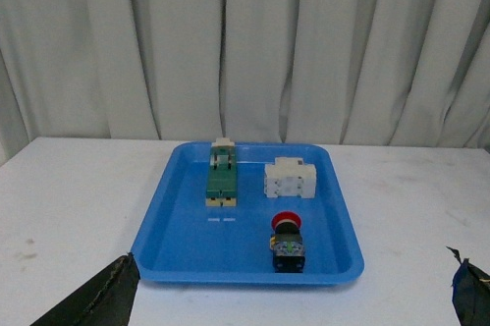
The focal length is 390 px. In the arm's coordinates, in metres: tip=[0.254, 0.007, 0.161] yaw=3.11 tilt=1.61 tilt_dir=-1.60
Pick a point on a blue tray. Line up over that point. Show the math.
Blue tray: at (187, 249)
Spot straight below the gripper: below the picture
Gap right in the picture ≈ -0.088 m
Gap up in the picture ≈ 0.317 m
Picture right, in the arm's axes = (cos(yaw), sin(yaw)) = (cos(3.11), sin(3.11)) = (-1.000, 0.032)
Picture up, in the arm's axes = (-sin(yaw), cos(yaw)) = (-0.032, -1.000)
Move = gap right × picture right + gap up × picture up = -0.088 × (-1.000, 0.032) + 0.317 × (-0.032, -1.000) = (0.078, -0.320) m
Goal = tip + move = (0.254, 0.007) + (0.078, -0.320) = (0.332, -0.313) m
Length of the move = √(0.078² + (-0.320)²) = 0.329 m
Lined up already (within 0.02 m)? 0.329 ≥ 0.02, so no
